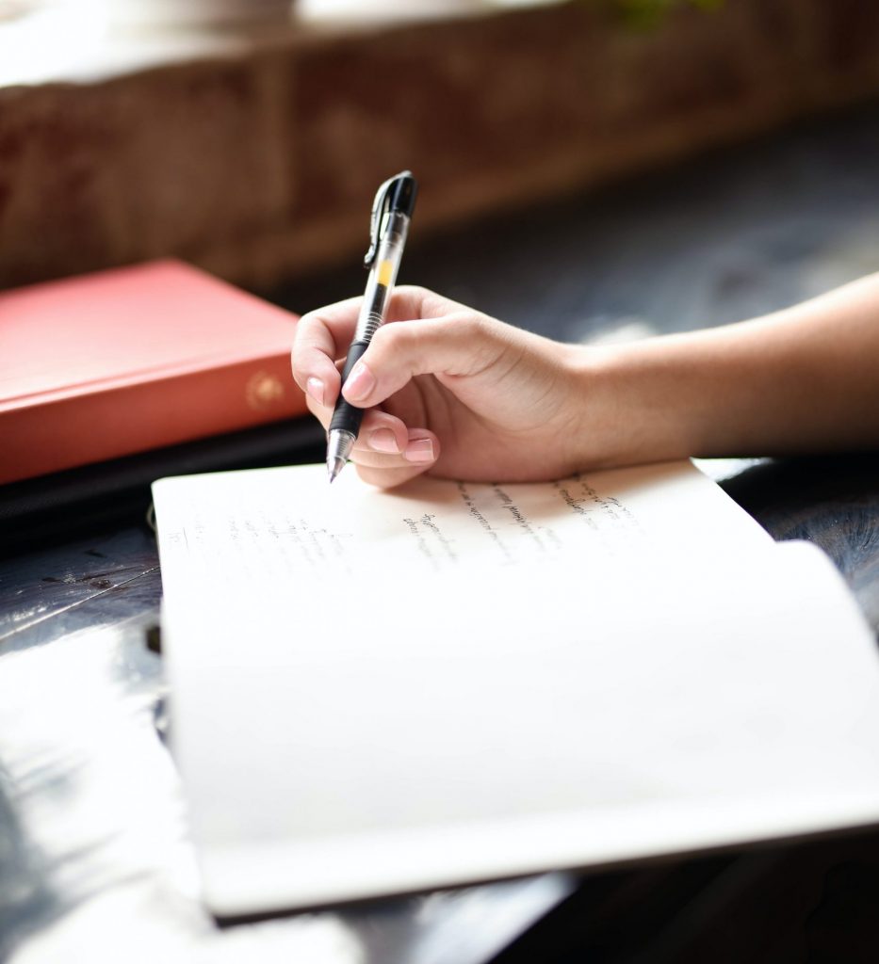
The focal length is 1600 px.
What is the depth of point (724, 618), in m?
0.543
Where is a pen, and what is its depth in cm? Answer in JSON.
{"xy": [372, 301], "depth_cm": 66.2}
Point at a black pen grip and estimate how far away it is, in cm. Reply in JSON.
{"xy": [343, 407], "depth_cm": 63.6}
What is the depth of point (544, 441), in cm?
66.5
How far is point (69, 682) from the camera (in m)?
0.560
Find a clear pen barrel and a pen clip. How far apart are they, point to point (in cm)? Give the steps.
Clear pen barrel: at (382, 277), depth: about 66.8 cm
Pen clip: at (381, 215), depth: about 68.9 cm
Offset in the image plane: about 2.9 cm
Depth offset = 68.9 - 66.8 = 2.1 cm
Total distance = sqrt(offset in the image plane^2 + depth offset^2) = sqrt(2.9^2 + 2.1^2) = 3.6 cm
